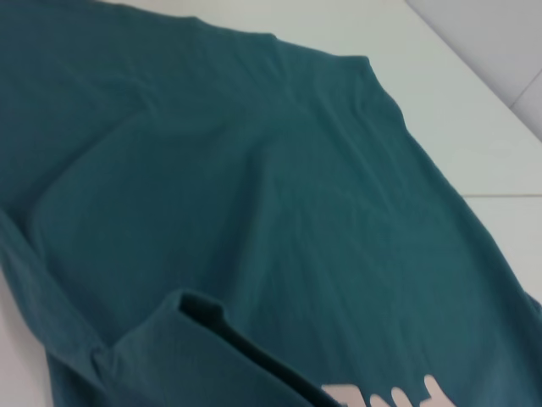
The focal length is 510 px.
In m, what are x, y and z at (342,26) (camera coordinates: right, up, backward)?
(0.121, 0.283, -0.815)

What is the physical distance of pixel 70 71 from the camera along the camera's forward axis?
17.66 inches

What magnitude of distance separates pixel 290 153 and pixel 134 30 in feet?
0.685

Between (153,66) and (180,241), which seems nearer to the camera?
(180,241)

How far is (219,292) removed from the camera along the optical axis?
13.83 inches

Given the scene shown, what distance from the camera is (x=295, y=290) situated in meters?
0.385

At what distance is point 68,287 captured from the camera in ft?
0.998

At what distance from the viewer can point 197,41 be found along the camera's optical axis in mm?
578

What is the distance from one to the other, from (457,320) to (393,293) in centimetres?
6.1

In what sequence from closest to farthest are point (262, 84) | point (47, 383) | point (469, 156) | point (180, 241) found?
1. point (47, 383)
2. point (180, 241)
3. point (262, 84)
4. point (469, 156)

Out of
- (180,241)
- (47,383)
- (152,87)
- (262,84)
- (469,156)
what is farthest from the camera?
(469,156)

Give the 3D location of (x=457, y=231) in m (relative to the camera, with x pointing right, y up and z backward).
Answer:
(0.197, -0.025, -0.533)

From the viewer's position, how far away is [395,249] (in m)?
0.469

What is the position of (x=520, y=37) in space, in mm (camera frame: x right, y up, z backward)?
(425, 282, -869)

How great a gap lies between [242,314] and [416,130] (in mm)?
419

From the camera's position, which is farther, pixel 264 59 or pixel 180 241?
pixel 264 59

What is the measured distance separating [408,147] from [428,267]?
0.639 feet

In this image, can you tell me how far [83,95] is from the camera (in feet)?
1.422

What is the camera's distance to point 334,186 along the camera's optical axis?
0.497m

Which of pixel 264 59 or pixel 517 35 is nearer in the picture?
pixel 264 59

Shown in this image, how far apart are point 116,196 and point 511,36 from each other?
783 mm

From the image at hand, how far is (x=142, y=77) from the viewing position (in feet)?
1.598

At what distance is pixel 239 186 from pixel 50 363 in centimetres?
21.3
